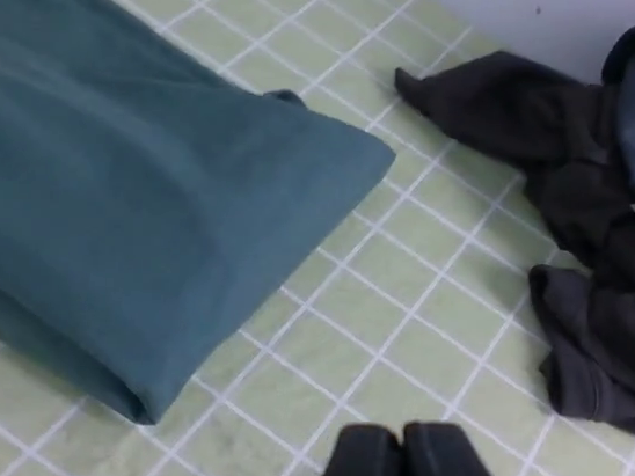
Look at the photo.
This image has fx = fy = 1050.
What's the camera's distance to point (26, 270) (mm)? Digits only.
473
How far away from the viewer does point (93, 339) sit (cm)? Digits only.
46.5
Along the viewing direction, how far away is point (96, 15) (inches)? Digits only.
25.8
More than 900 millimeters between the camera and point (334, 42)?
no
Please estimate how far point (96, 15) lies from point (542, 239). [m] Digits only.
0.309
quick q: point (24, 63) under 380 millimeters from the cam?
no
